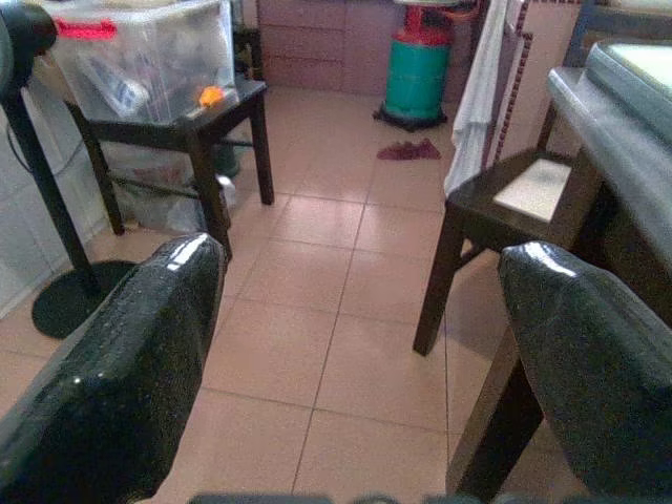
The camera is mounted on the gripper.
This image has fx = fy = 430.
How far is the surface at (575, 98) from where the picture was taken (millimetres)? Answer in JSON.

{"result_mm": 342}

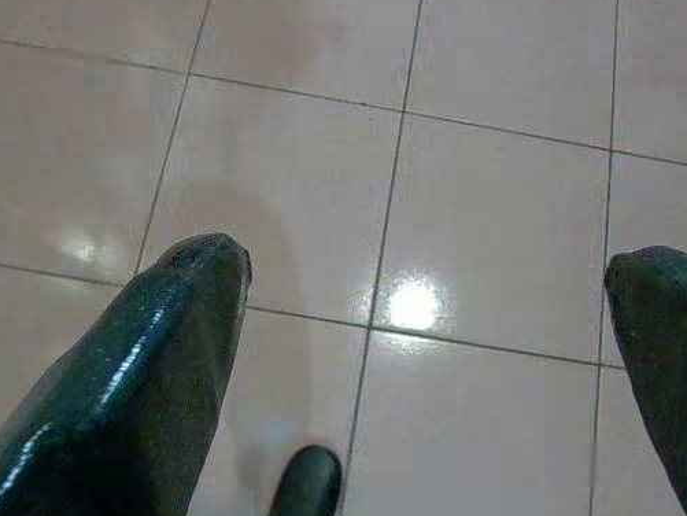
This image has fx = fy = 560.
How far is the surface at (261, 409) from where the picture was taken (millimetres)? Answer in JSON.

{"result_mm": 675}

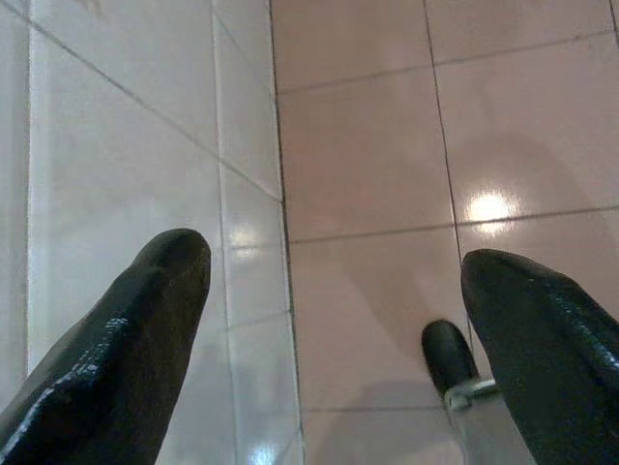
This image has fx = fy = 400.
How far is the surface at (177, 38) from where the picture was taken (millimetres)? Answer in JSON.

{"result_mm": 402}

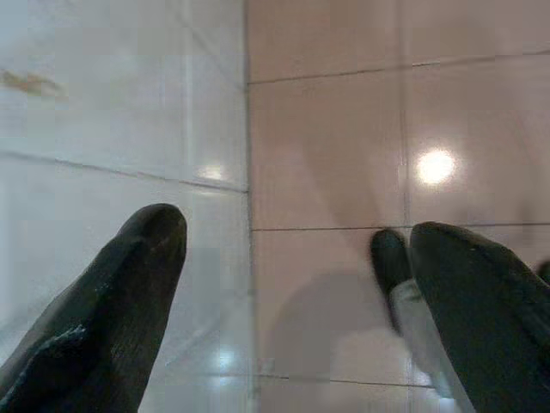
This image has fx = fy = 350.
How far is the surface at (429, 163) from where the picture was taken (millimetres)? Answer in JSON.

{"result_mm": 642}

